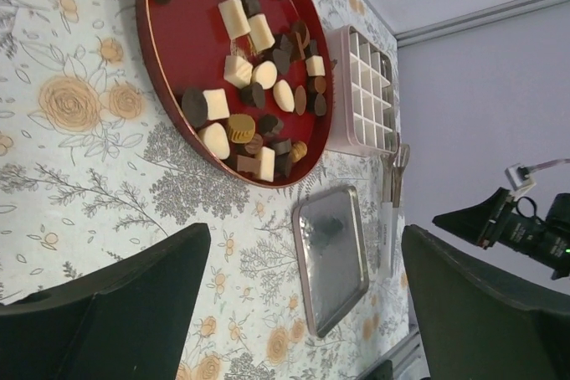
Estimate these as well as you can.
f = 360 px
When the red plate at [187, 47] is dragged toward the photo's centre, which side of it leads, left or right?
right
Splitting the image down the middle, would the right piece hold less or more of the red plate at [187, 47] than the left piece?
less
